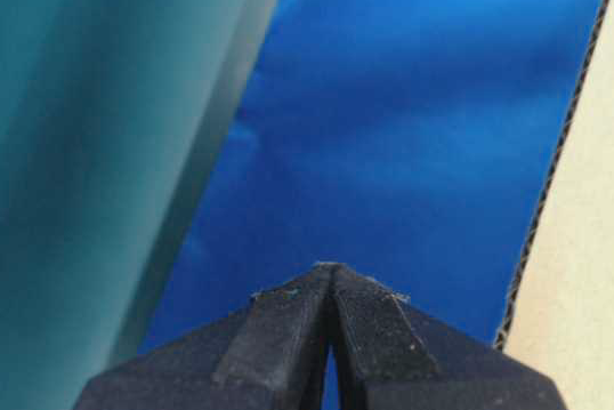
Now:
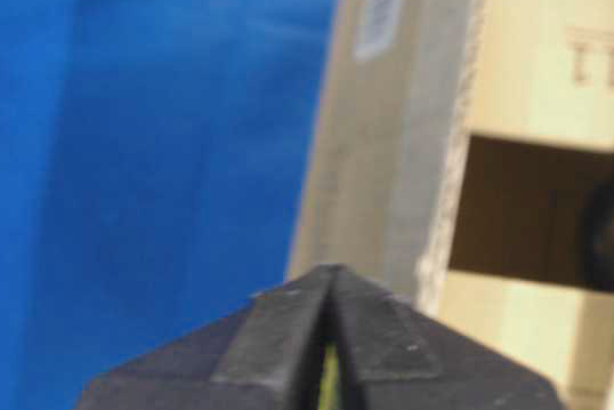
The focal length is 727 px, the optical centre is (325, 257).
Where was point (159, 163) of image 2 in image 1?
[460, 301]
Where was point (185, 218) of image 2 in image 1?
hidden
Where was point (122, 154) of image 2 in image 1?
[420, 284]
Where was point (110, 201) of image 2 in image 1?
hidden
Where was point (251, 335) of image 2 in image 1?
on the gripper
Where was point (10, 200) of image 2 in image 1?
hidden
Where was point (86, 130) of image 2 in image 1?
[382, 251]
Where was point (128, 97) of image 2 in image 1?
[434, 222]
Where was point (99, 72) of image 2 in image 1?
[405, 190]
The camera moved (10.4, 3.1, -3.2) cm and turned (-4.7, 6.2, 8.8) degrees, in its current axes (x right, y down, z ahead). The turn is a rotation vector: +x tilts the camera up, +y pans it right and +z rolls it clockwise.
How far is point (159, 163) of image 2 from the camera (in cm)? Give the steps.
In image 1: (460, 301)
Lens distortion: small
With the camera's turn undone = (460, 301) rotated by (4.7, -6.2, -8.8) degrees = (381, 226)
Disparity in x = 381 - 159 = 222 px
Pixels from centre = 381 - 325 = 56 px
Depth = (focal length * move right - pixels from centre * move ahead) / disparity = (727 * 10.4 - 56 * (-3.2)) / 222 = (7560.8 - (-179.2)) / 222 = 7740 / 222 = 34.9 cm
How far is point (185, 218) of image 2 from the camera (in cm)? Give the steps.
In image 1: hidden, so can't triangulate
Depth by eye ~ 34.5 cm
